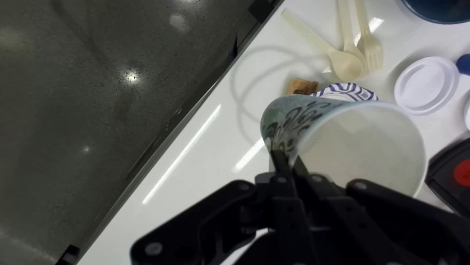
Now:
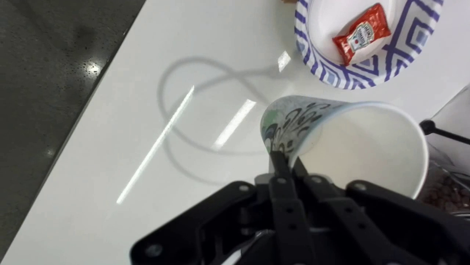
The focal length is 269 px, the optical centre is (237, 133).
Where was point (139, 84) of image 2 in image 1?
[188, 153]
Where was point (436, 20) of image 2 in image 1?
hidden
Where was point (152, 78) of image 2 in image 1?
[196, 150]
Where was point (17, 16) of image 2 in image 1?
[84, 50]
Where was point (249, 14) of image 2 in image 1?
[261, 117]
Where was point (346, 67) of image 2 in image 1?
hidden
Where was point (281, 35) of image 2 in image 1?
hidden
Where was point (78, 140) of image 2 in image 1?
[145, 183]
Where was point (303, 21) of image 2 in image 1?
hidden
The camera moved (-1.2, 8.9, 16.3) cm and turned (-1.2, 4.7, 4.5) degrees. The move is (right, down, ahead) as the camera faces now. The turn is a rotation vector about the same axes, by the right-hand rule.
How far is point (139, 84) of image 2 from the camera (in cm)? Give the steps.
In image 1: (188, 153)
Lens distortion: small
With the camera's turn undone = (188, 153) rotated by (1.2, -4.7, -4.5) degrees = (166, 152)
Disparity in y = 152 - 84 = 68 px
Pixels from centre = 152 - 133 = 19 px
Depth = (focal length × move down - pixels from centre × move ahead) / disparity = (269 × 8.9 - 19 × 16.3) / 68 = (2394.1 - 309.7) / 68 = 2084.4 / 68 = 30.7 cm
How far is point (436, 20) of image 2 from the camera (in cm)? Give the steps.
In image 1: hidden, so can't triangulate
Depth ≈ 27.3 cm
